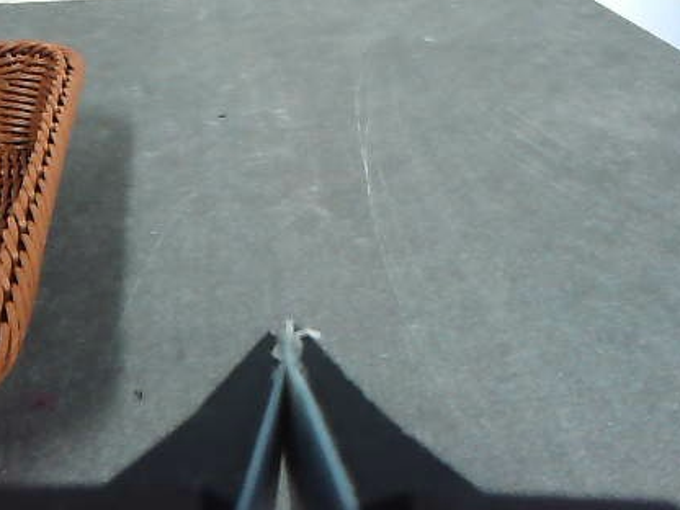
**Estimate the distance between the camera and the spot at pixel <228, 311>. I need it in cm. Answer in JSON.**
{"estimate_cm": 33.4}

**Could you estimate how much farther the spot at pixel <5, 110> is from the camera than the spot at pixel <170, 393>? I need it in cm. Answer in JSON.**
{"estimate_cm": 12.4}

**The spot at pixel <92, 348> and the spot at pixel <563, 144>: how much farther off is the second one? I need it in cm. Answer in JSON.**
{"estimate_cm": 16.6}

**Please estimate how far the spot at pixel <170, 393> lies from the spot at pixel <228, 311>. I need it in cm. Answer in JSON.**
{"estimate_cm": 5.3}

**How far away does the spot at pixel <198, 31> sit from the point where this was shot? I need it in cm. Answer in JSON.**
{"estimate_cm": 63.3}

**Let me know the depth of the spot at pixel <381, 483>. I need it in cm. Answer in JSON.**
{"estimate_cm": 8.2}

**If you stretched a string from the spot at pixel <92, 348> straight to the spot at pixel <563, 144>, how long would it be? I need it in cm. Answer in JSON.**
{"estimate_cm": 31.7}

